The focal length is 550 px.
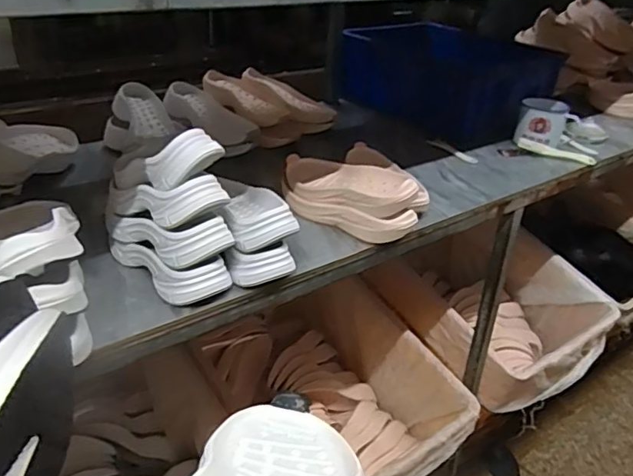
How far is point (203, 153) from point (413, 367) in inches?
32.89

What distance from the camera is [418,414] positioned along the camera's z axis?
1299mm

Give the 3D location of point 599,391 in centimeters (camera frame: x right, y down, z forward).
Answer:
(99.5, 54.1, 192.5)

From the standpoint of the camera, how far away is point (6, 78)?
2.265 m

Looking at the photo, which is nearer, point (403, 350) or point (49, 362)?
point (49, 362)

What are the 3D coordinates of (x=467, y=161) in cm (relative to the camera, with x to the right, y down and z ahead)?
(31.9, -16.1, 116.0)

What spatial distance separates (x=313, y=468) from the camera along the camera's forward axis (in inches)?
14.94

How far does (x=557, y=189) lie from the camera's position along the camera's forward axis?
44.19 inches

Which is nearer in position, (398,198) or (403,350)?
(398,198)

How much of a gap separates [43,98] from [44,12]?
5.770 feet

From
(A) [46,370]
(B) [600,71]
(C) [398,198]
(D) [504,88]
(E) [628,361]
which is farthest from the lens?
(E) [628,361]

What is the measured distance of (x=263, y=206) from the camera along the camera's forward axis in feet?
2.459

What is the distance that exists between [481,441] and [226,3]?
4.523 feet

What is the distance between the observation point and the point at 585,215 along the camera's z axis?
205.8cm

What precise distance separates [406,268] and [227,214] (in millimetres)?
1279

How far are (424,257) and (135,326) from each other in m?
1.367

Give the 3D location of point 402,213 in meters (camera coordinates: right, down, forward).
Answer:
(0.129, -0.037, 0.821)

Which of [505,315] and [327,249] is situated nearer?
[327,249]

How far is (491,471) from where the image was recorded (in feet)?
5.238

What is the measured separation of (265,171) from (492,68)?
0.587 meters

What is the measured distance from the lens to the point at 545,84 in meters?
1.273

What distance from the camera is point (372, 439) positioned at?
1301 millimetres

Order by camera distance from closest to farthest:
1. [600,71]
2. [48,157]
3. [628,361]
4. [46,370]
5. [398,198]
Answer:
1. [46,370]
2. [398,198]
3. [48,157]
4. [600,71]
5. [628,361]
